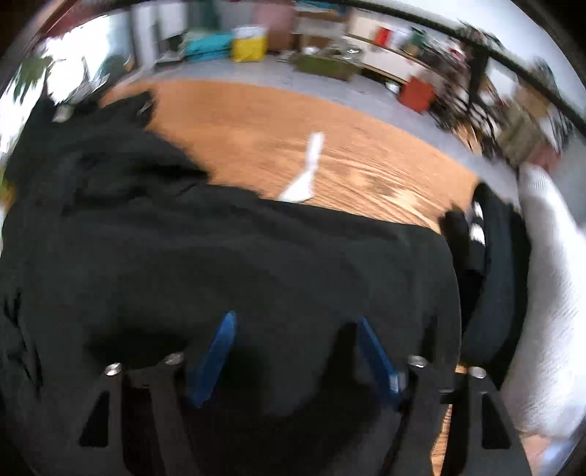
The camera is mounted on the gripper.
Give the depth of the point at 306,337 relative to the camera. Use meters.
0.124 m

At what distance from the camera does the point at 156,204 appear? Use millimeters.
147 mm

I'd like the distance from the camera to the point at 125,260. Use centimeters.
12.2 cm

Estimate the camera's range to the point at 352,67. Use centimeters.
122.7 cm

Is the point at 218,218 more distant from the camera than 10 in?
no

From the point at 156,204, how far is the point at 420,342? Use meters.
0.214 m

